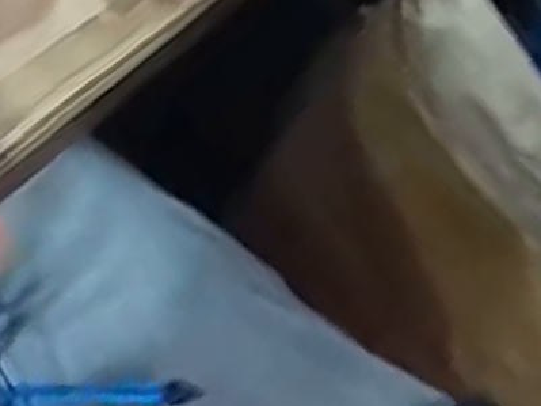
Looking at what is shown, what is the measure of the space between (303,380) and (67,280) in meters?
0.124

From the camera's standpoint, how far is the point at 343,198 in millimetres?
667

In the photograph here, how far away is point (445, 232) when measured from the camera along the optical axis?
0.623 metres

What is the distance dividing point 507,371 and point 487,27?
253 millimetres

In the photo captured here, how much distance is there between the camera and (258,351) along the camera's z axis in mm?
477

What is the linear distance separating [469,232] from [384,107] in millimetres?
92

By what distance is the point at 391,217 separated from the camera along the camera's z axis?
2.120 ft

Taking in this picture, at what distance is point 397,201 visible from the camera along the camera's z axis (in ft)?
2.083

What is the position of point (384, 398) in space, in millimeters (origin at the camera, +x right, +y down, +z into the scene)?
(52, 95, 507)

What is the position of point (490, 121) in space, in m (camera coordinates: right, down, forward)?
(0.104, -0.041, 0.506)

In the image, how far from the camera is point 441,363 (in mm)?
684

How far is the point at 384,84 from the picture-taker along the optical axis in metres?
0.564

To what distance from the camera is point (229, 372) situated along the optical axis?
46.3 centimetres

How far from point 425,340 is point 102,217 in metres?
0.298

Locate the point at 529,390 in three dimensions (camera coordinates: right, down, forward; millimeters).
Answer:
(154, 114, 661)

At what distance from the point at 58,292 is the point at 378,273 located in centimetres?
28.2

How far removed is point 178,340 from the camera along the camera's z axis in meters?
0.454

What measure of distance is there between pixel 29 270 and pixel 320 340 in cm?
15.2
